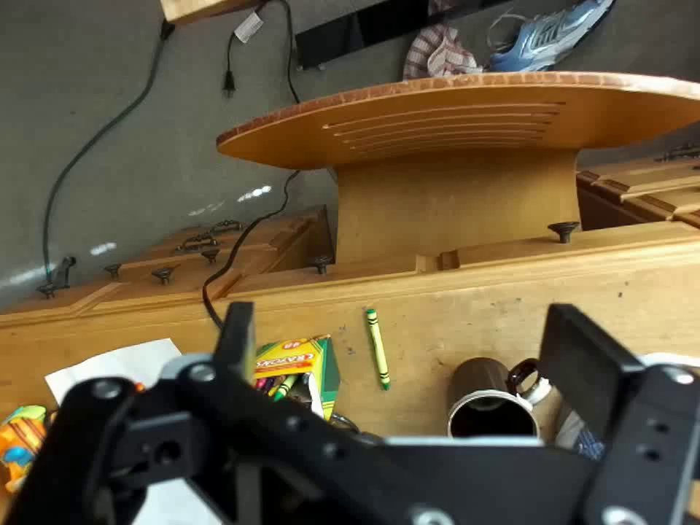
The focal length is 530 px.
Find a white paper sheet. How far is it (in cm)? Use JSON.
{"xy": [125, 363], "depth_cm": 61.8}
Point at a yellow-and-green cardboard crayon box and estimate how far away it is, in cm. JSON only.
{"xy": [296, 356], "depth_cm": 52.2}
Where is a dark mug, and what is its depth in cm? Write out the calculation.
Location: (494, 391)
Edge pixels: (447, 397), (545, 397)
Size in the image = 545 - 447 = 98 px
Physical size ≈ 8.1 cm
Depth = focal length * physical size / size in the image = 530 * 8.1 / 98 = 43.8 cm
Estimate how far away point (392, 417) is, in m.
0.57
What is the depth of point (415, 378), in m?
0.55
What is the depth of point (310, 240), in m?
1.14
